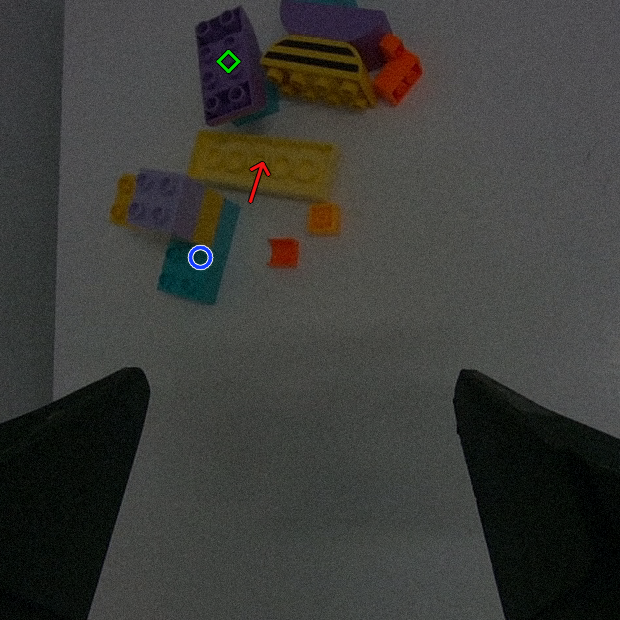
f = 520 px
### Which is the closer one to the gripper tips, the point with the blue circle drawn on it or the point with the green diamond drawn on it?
The point with the blue circle drawn on it.

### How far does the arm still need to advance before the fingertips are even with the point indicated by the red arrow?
18.6 cm.

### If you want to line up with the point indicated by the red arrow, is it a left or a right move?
Left.

